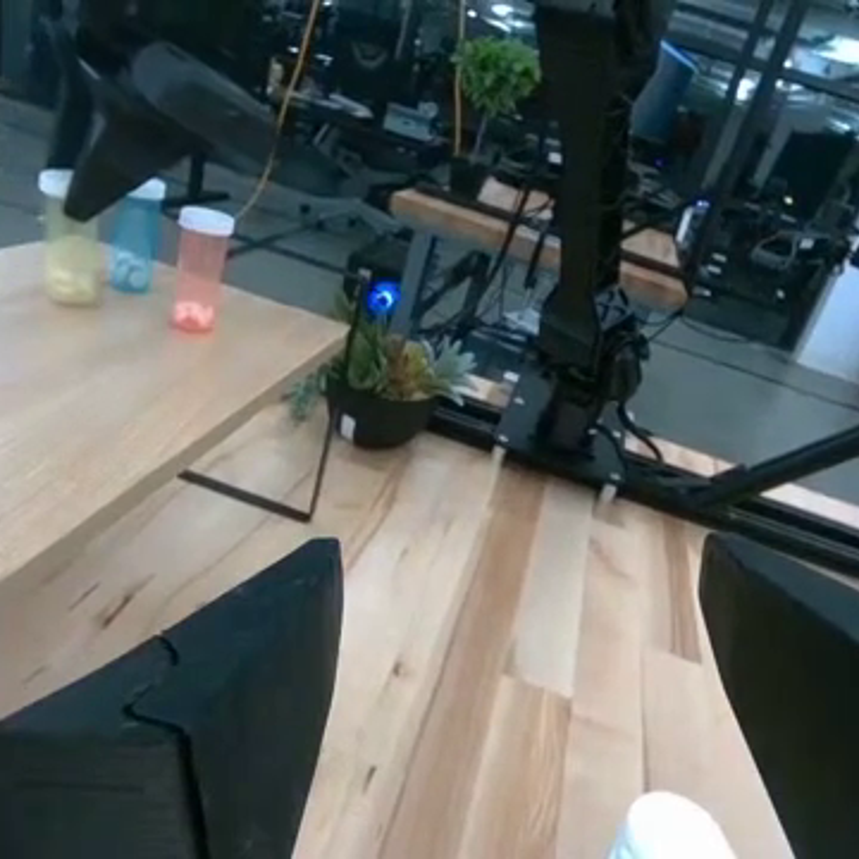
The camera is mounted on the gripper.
Q: Distance and direction, both horizontal and vertical, from the gripper's aim to the yellowish cap @ (70, 232)?
A: left: 203mm / up: 21mm
Q: Along the approach vector, what's the offset from the TCP to the yellowish cap @ (70, 232)?
A: 301mm
